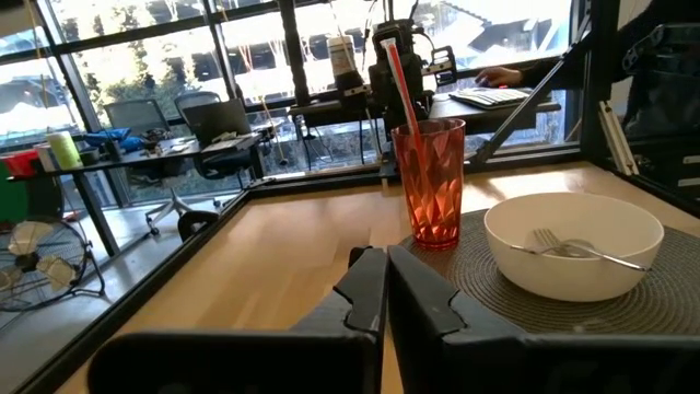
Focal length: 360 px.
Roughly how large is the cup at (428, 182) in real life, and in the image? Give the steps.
True size ≈ 17.5 cm
Edges: (428, 120), (428, 247)
Size in pixels = 247 − 120 = 127 px
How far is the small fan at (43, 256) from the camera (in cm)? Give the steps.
True size ≈ 55.4 cm
Edges: (43, 220), (43, 304)
Size in pixels = 304 − 220 = 84 px
Distance from the camera = focal length × true size / size in pixels = 360 × 55.4 / 84 = 237.4 cm
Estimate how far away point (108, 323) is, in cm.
42.5
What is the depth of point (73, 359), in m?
0.376
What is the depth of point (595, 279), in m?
0.307
